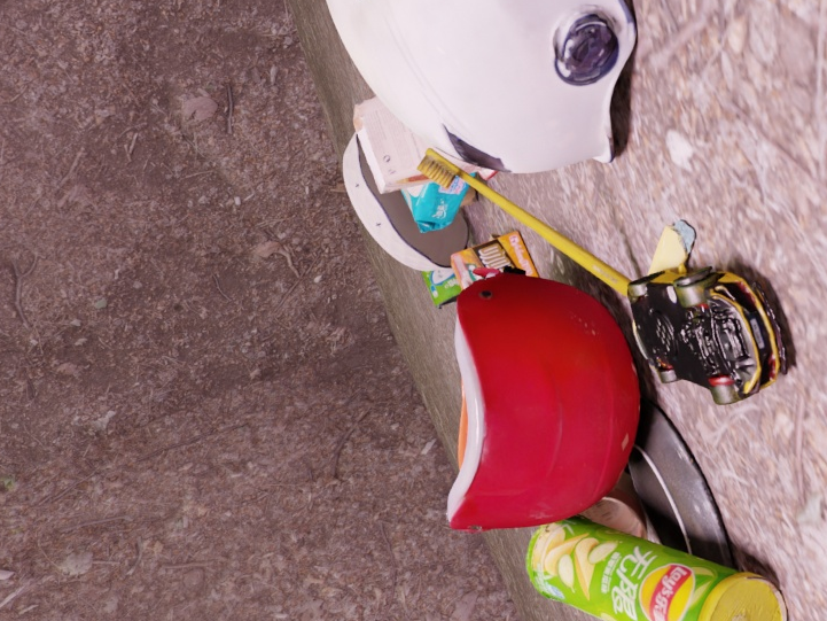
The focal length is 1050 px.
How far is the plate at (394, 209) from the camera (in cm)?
128.1
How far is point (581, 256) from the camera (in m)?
0.685
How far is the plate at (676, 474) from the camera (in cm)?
84.2
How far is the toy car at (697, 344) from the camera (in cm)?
59.9
